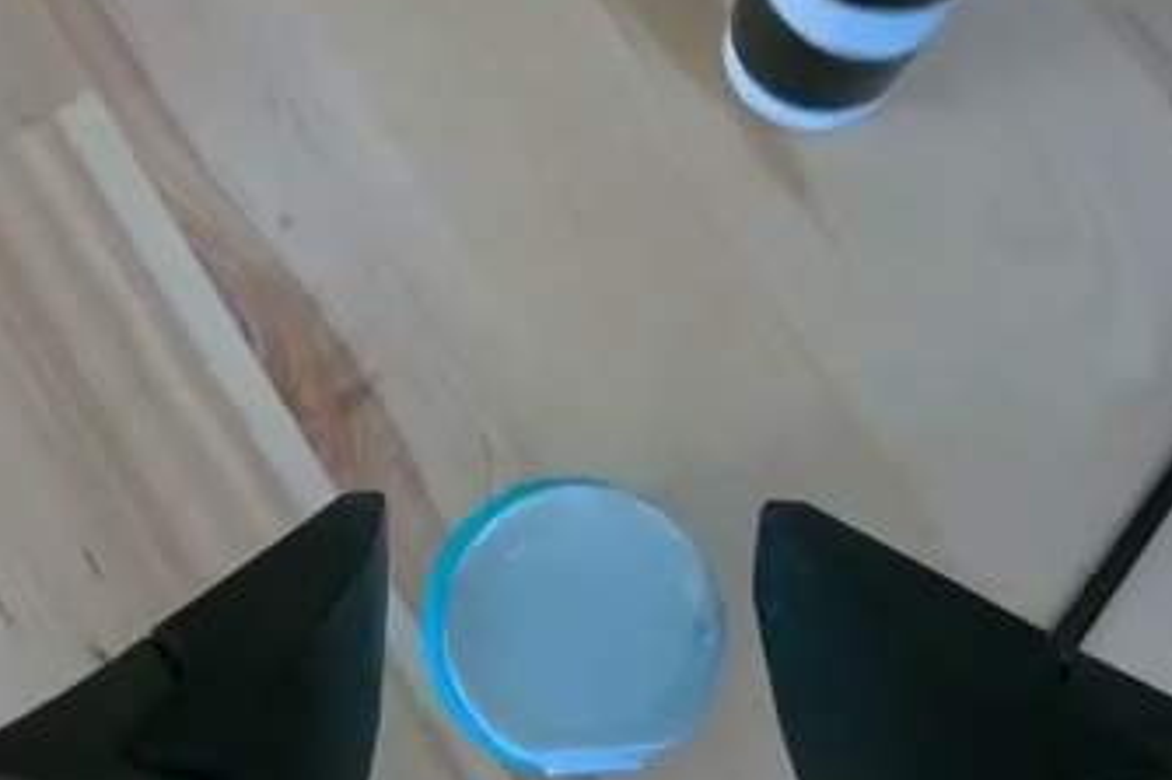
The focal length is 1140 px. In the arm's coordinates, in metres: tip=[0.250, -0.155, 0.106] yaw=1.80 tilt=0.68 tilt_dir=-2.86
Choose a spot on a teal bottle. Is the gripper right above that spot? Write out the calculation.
Teal bottle: at (572, 624)
Going straight down, the gripper lands at: (578, 585)
Error right in the picture ~ -0.001 m
Error up in the picture ~ -0.004 m
Picture right, in the arm's axes = (cos(yaw), sin(yaw)) = (cos(1.80), sin(1.80)) = (-0.227, 0.974)
Picture up, in the arm's axes = (-sin(yaw), cos(yaw)) = (-0.974, -0.227)
Move = error right * picture right + error up * picture up = -0.001 * (-0.227, 0.974) + (-0.004) * (-0.974, -0.227) = (0.004, 0.000) m
New position = tip + move = (0.250, -0.155) + (0.004, 0.000) = (0.254, -0.155) m
Distance to move = sqrt(0.004**2 + 0.000**2) = 0.004 m
Lined up (within 0.02 m)? 0.004 < 0.02, so yes
